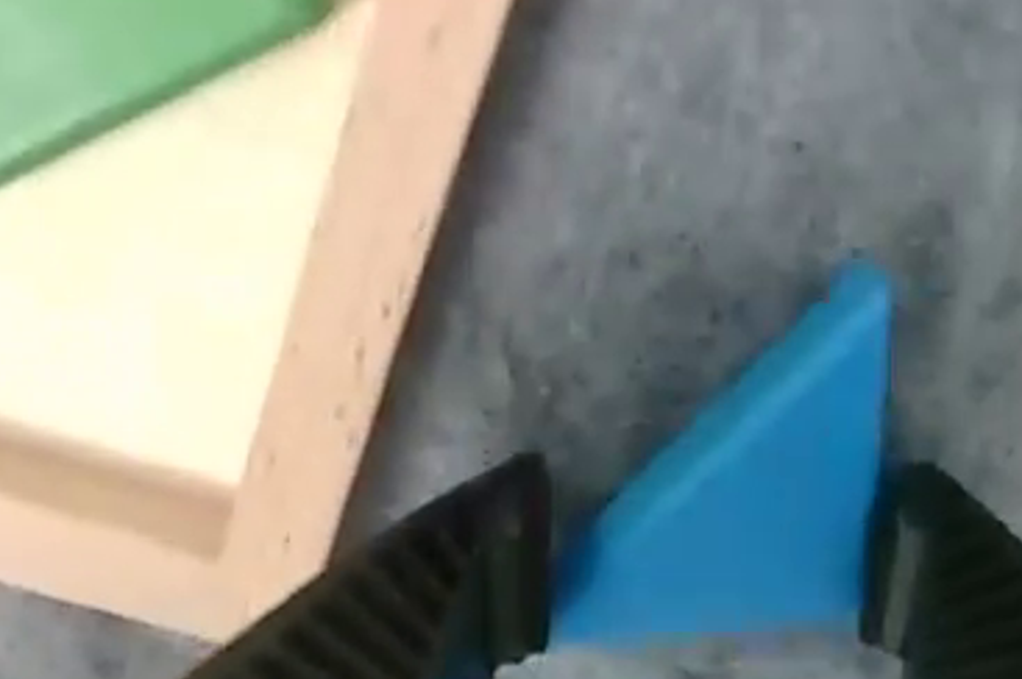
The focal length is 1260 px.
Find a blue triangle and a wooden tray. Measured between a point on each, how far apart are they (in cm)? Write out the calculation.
Blue triangle: at (733, 535), depth ≈ 11.2 cm
Wooden tray: at (90, 388), depth ≈ 11.4 cm
Difference in the image plane ≈ 5.9 cm
Depth difference = 11.4 − 11.2 = 0.2 cm
Distance = √(difference in the image plane² + depth difference²) = √(5.9² + 0.2²) = 5.9 cm
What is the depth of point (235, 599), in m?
0.12
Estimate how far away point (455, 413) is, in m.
0.12
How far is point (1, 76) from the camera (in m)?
0.10
